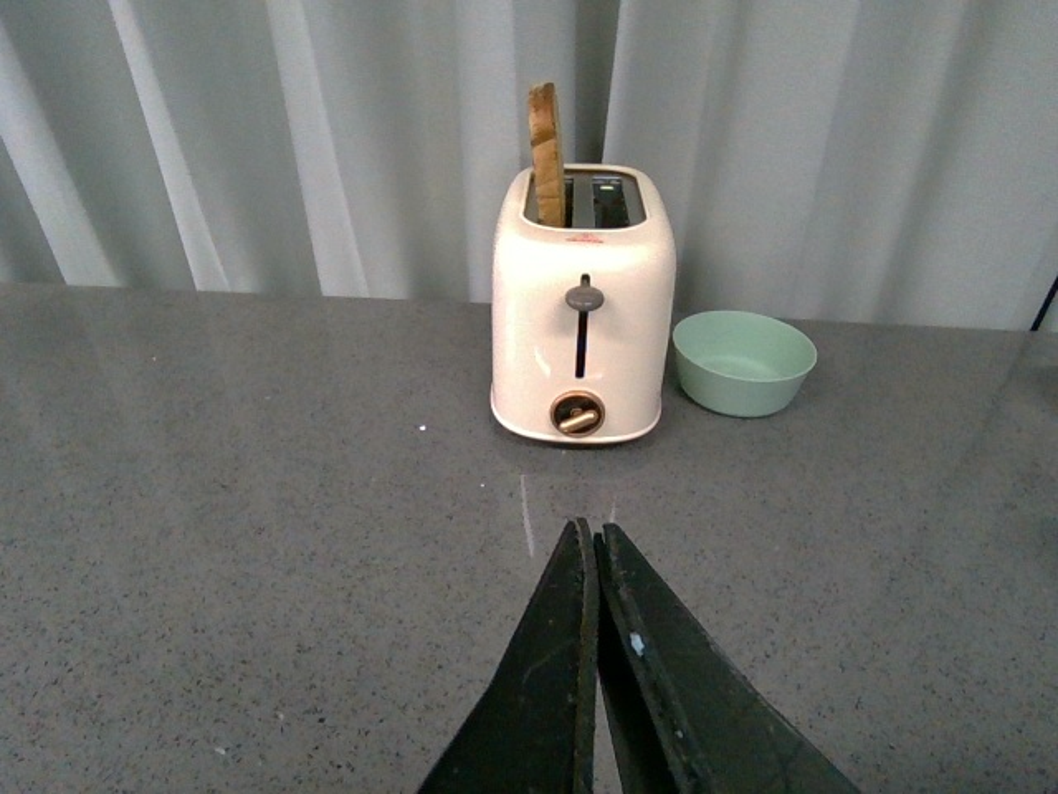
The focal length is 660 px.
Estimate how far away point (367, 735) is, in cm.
32.2
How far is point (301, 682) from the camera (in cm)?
34.5
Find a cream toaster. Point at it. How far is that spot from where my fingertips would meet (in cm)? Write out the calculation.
Where the fingertips would meet: pixel (586, 545), depth ≈ 10.2 cm
Cream toaster: pixel (582, 290), depth ≈ 41.2 cm
Ahead = object depth − fingertip depth = 41.2 − 10.2 = 31.0 cm
Right of the fingertips ≈ 2.5 cm
Down from the fingertips ≈ -9.4 cm
Total distance = √(ahead² + right² + down²) = √(31.0² + 2.5² + (-9.4)²) = 32.5 cm
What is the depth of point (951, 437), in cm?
53.5
